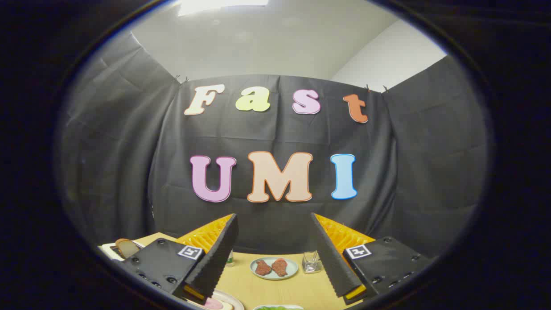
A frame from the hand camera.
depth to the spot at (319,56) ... 158.7 cm.
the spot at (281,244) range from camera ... 68.6 cm.
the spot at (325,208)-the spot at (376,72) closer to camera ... The spot at (325,208).
